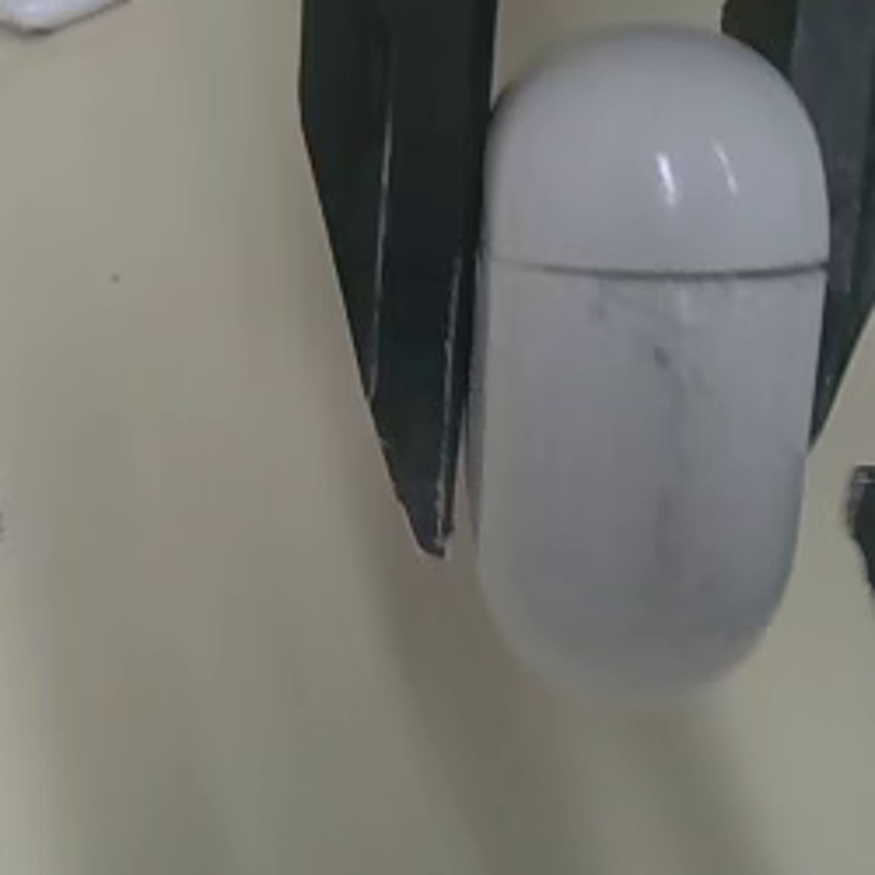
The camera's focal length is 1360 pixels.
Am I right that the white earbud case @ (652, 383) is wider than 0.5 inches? yes
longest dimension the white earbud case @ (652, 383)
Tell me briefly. The span of the white earbud case @ (652, 383) along its longest direction is 1.9 inches.
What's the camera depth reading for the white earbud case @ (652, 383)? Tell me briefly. The white earbud case @ (652, 383) appears at a camera distance of 3.5 inches.
